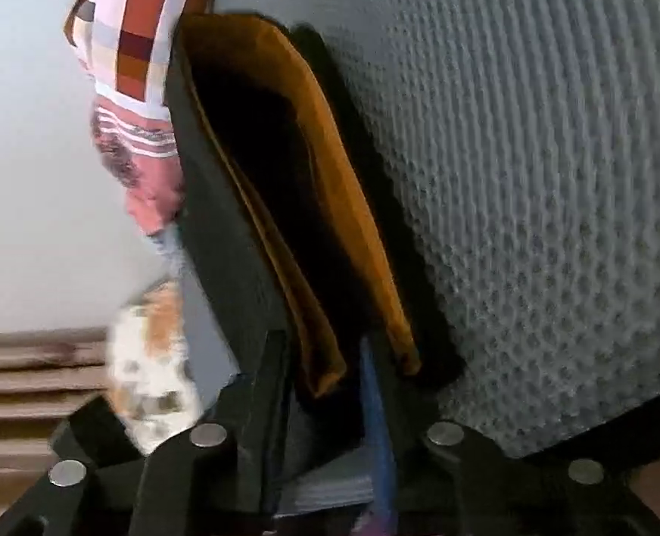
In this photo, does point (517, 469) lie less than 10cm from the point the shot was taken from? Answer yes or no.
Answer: yes
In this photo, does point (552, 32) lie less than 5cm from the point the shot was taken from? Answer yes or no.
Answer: no
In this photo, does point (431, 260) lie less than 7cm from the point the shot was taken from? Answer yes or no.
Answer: no
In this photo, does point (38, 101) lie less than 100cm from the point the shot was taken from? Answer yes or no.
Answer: yes
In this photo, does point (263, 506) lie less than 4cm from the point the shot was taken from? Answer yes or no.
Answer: no
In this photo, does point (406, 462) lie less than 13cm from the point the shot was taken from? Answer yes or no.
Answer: yes
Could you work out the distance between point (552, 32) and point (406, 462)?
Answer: 9.7cm
